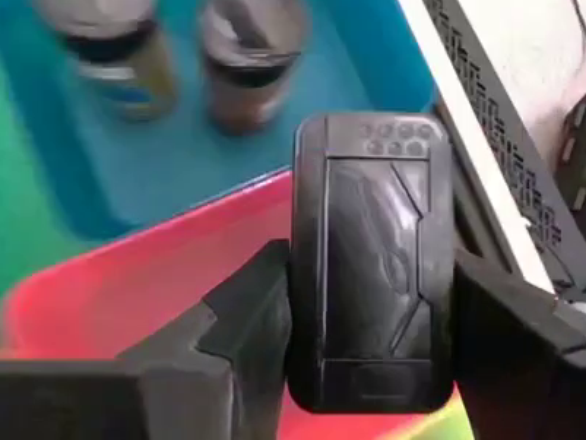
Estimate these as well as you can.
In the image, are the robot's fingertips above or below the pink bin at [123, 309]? above
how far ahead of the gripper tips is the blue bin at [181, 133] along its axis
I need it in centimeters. ~17.5 centimetres
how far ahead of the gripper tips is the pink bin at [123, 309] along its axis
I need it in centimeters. ~11.9 centimetres
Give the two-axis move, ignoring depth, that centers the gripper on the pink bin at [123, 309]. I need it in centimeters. 11.5 centimetres to the left, then 10.0 centimetres down
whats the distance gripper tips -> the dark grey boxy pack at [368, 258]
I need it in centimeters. ~2.3 centimetres
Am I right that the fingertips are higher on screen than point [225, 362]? yes
